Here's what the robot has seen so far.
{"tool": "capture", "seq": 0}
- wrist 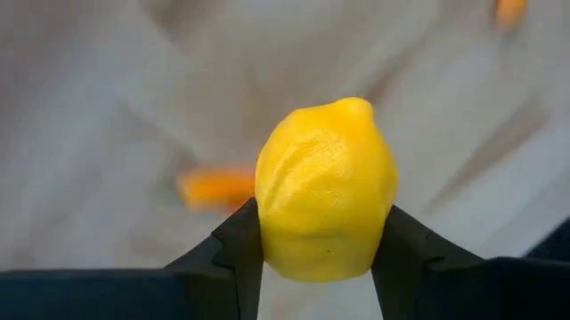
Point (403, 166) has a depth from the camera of 20 cm.
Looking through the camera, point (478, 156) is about 21 cm away.
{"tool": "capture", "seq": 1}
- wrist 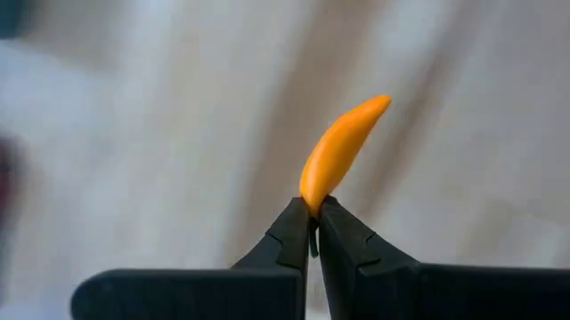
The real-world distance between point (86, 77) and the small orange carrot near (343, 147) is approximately 20 cm.
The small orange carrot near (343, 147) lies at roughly 10 cm from the camera.
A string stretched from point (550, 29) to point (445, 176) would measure 8 cm.
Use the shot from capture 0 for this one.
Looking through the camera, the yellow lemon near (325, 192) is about 8 cm away.
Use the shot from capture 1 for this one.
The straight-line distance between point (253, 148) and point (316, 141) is 4 cm.
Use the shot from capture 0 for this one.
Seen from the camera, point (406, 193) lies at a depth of 21 cm.
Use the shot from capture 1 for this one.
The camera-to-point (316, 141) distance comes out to 17 cm.
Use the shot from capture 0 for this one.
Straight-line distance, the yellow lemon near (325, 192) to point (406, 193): 15 cm.
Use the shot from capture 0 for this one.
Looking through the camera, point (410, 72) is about 17 cm away.
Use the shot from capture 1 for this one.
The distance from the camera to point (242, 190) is 18 cm.
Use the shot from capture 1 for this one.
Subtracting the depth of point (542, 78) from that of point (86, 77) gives 6 cm.
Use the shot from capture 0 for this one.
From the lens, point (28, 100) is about 13 cm away.
